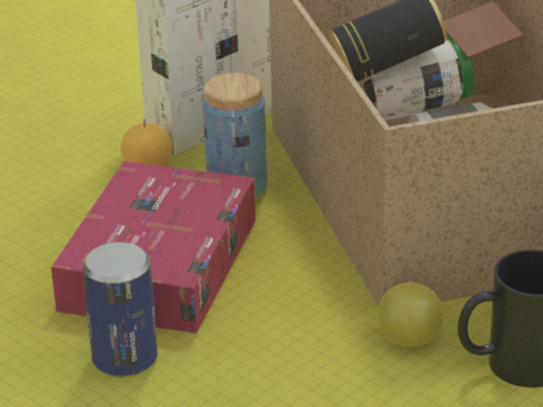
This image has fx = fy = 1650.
From the camera, how far is the tile near (481,30)? No need to be exact. Reply in plain English.
Roughly 1.9 m.
How far apart, point to point, are the mug near (512,320) and the spot at (93,384)? No need to be exact. Reply in plain English.
About 0.4 m, straight-line.
Roughly how far is the spot at (318,337) from the box near (174,233) in the actual scene? No need to be exact. Reply in plain English.
Somewhere around 0.2 m.
Quick one: depth of the spot at (523,96)? No need to be exact. Reply in plain English.
The depth is 2.0 m.
The can near (120,309) to the tile near (481,30), how far? No need to be exact. Reply in plain English.
Best guess: 0.6 m.
Find the distance between the spot at (318,337) and the camera. No need to be exact. Reply in plain English.
It's 1.7 m away.
